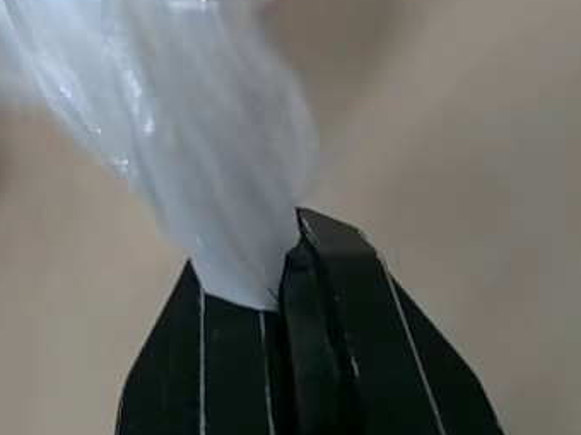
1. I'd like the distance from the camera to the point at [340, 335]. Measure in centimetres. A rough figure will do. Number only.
7
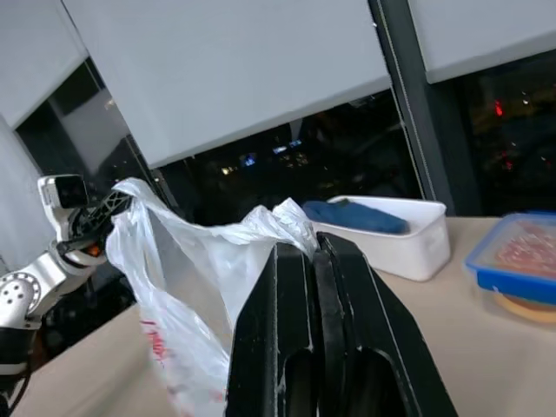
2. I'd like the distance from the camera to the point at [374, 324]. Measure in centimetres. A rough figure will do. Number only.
6
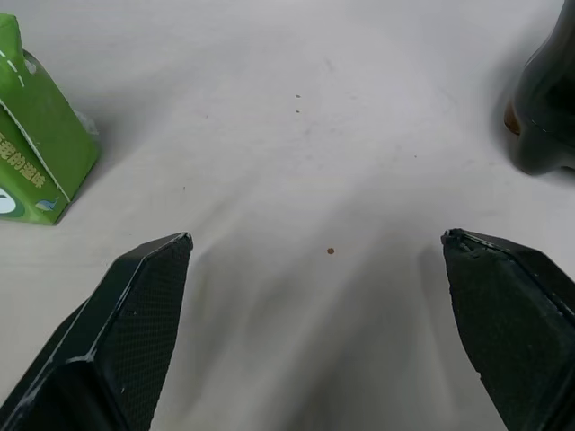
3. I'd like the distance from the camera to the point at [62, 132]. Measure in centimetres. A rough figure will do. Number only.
12
